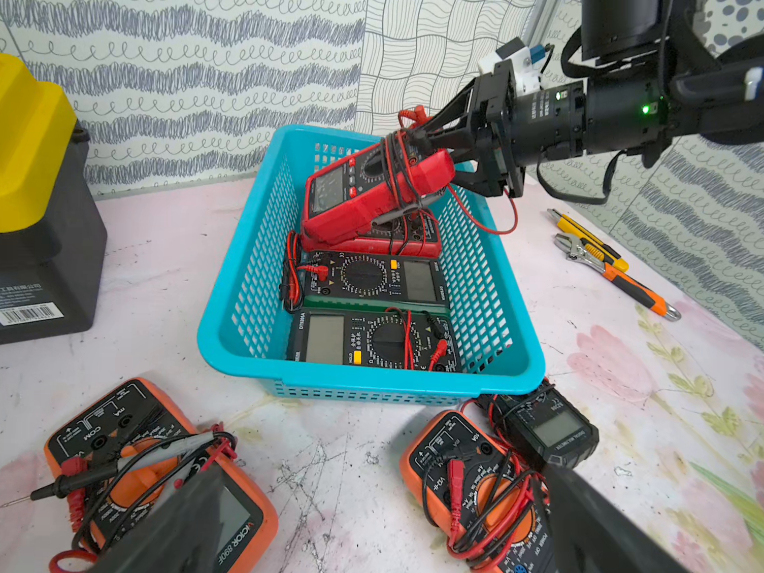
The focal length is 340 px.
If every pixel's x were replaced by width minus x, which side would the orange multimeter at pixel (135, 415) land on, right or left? Right
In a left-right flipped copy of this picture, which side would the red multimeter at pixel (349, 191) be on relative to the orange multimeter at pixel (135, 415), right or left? Left
